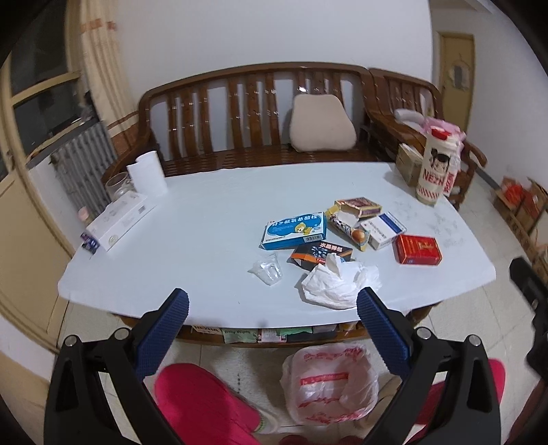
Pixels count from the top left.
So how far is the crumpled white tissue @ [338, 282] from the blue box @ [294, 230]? 12 cm
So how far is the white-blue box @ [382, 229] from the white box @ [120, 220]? 59 cm
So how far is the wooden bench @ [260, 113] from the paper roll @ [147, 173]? 101 cm
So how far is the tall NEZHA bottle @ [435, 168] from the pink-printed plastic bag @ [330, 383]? 72 cm
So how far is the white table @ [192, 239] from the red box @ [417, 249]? 44 cm
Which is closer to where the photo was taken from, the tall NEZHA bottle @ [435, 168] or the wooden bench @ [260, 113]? Looks like the tall NEZHA bottle.
